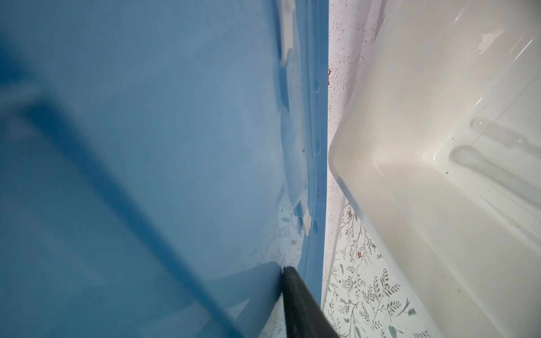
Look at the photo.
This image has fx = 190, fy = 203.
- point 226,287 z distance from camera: 7.3 centimeters
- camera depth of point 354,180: 27.0 centimeters
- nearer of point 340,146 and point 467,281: point 467,281
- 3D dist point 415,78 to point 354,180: 13.7 centimeters
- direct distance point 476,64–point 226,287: 35.0 centimeters
